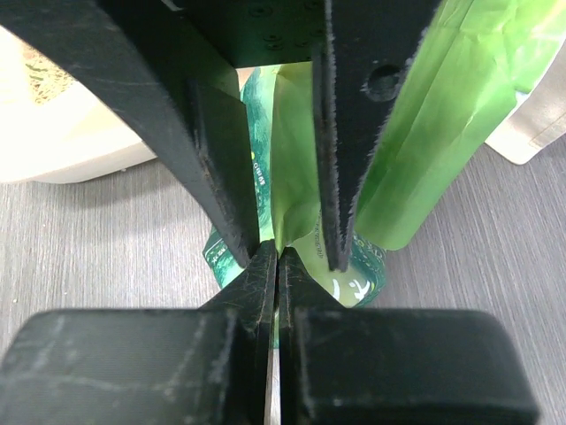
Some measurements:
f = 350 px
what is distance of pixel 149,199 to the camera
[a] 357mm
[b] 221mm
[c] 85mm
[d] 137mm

[a]

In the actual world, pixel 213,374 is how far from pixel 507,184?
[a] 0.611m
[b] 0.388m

[b]

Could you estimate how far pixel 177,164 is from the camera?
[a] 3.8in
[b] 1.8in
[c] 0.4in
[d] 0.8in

[a]

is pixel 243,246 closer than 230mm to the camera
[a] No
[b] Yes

[b]

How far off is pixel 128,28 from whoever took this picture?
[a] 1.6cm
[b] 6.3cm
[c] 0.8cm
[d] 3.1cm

[b]

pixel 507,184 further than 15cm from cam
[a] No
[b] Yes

[b]

